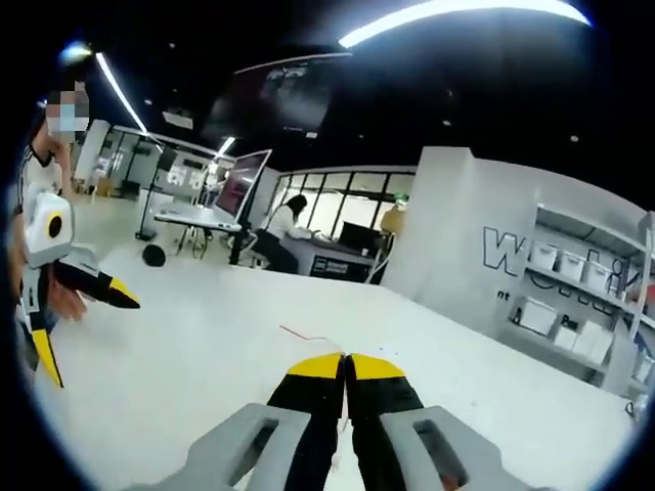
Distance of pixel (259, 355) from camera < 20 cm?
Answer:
no
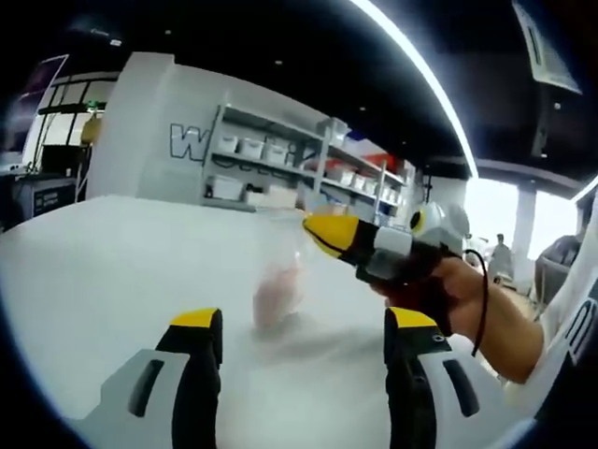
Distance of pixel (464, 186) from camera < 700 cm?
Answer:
yes
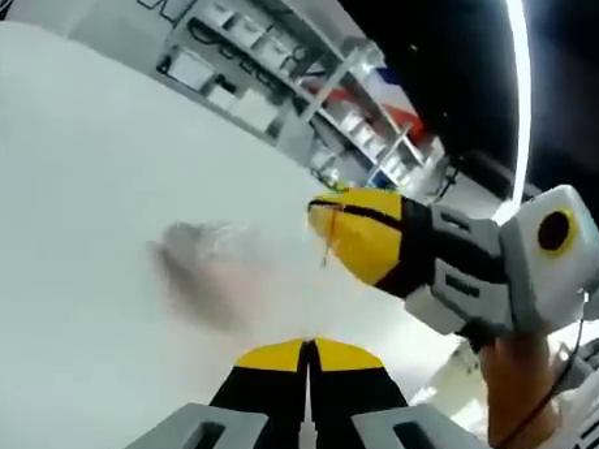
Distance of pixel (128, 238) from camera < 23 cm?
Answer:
yes
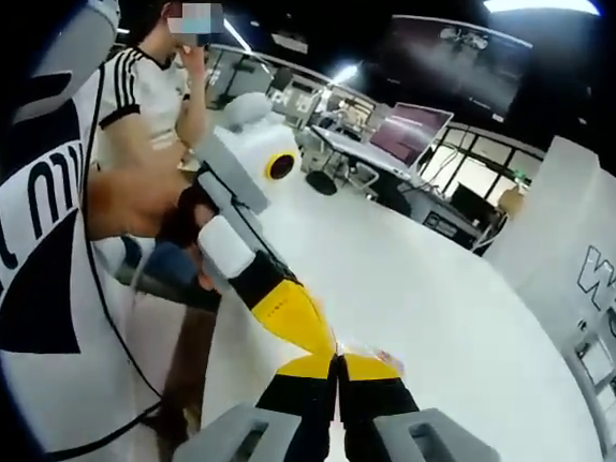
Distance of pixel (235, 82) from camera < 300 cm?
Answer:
no
